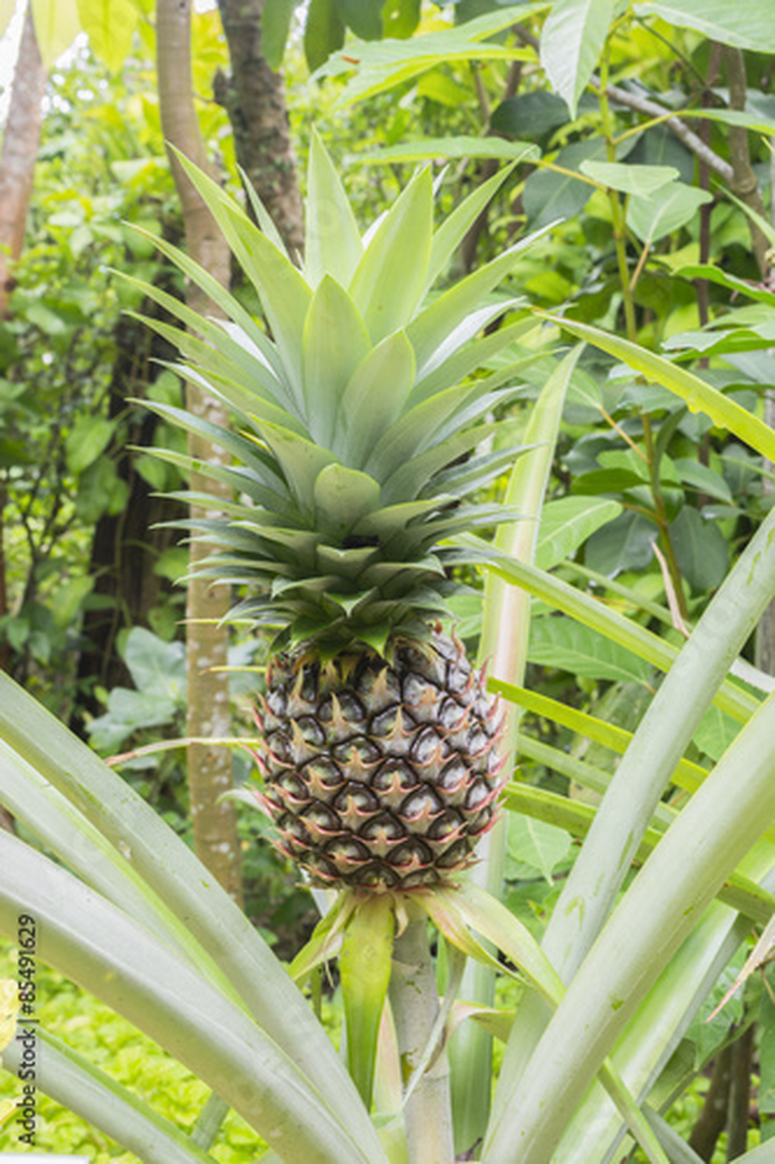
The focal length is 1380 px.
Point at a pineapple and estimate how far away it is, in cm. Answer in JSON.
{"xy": [357, 522], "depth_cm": 58.3}
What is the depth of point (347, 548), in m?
0.592
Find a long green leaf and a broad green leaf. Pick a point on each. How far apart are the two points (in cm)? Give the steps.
Long green leaf: at (506, 666), depth: about 68.1 cm
Broad green leaf: at (599, 615), depth: about 64.0 cm
Gap across the image: about 4.8 cm
Depth gap = 68.1 - 64.0 = 4.1 cm
Straight-line distance = sqrt(gap across the image^2 + depth gap^2) = sqrt(4.8^2 + 4.1^2) = 6.3 cm
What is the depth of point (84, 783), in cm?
52.3
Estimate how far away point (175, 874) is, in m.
0.530
